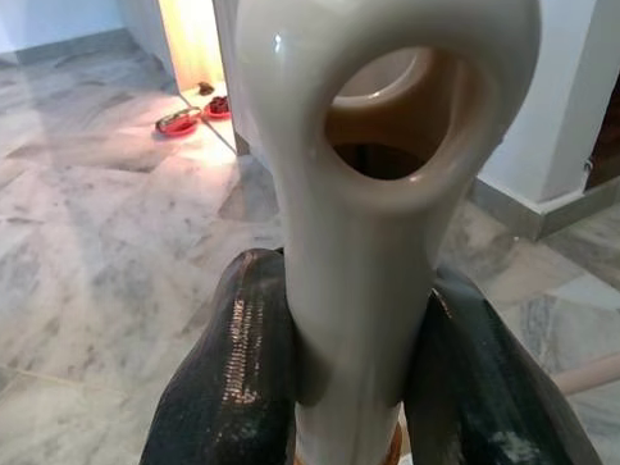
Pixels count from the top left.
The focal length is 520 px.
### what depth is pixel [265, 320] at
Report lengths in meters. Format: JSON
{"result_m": 0.07}

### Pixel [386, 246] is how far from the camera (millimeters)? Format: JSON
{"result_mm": 61}

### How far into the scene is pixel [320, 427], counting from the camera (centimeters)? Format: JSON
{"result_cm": 9}

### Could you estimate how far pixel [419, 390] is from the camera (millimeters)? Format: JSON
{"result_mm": 74}

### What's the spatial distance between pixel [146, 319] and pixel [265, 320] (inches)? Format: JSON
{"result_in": 45}

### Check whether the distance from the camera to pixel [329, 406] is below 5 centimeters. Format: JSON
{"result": false}

